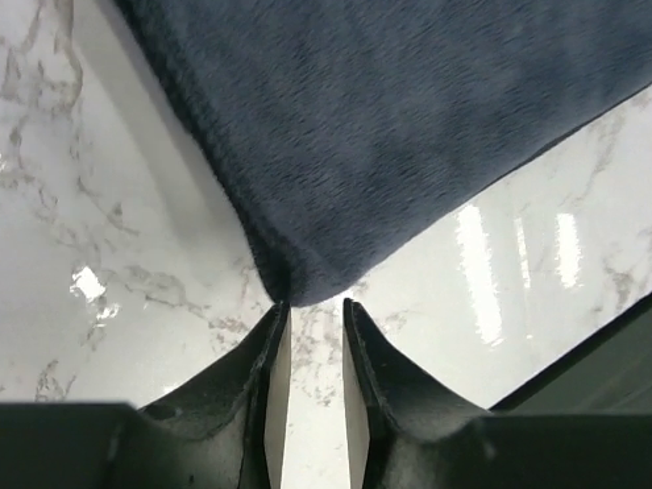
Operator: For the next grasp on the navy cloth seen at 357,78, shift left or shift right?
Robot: right
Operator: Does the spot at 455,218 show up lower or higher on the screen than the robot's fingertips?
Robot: higher
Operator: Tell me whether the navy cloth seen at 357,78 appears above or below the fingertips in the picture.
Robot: above
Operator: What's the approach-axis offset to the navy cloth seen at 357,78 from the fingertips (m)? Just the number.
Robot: 0.059
